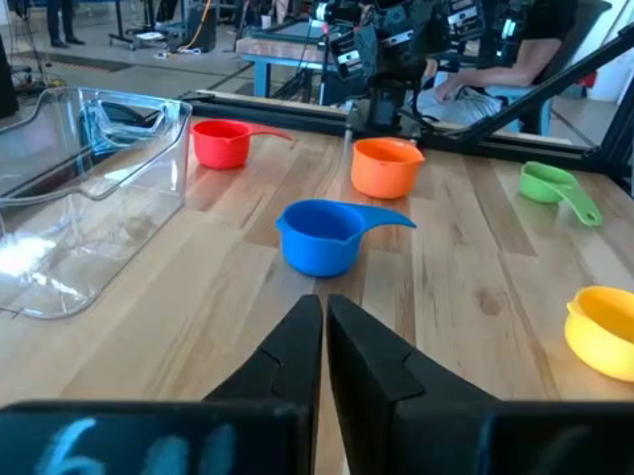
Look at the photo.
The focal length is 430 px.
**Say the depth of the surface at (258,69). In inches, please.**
70.8 in

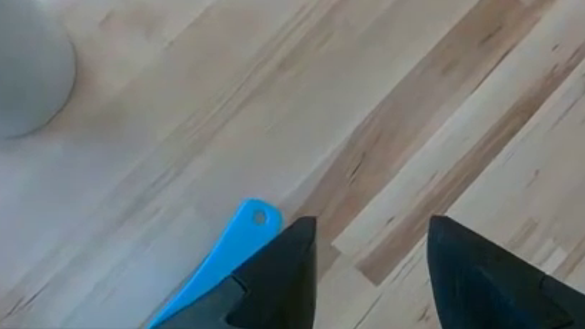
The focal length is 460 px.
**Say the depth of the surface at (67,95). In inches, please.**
12.9 in

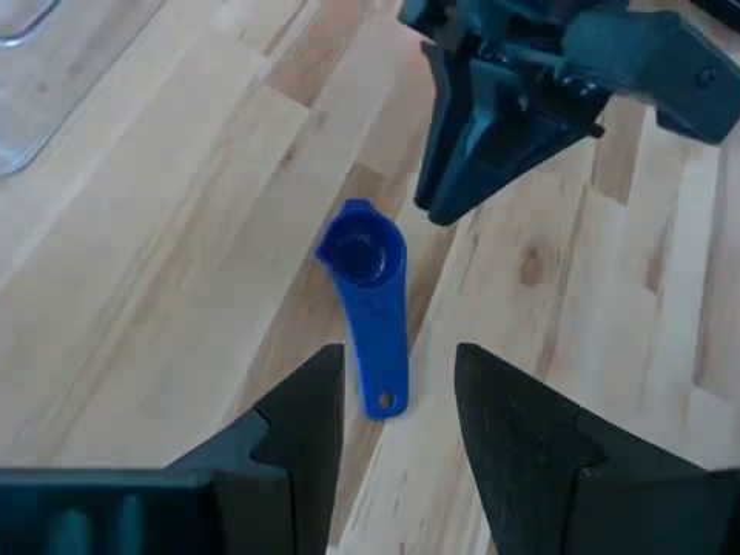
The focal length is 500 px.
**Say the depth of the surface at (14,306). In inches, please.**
10.2 in

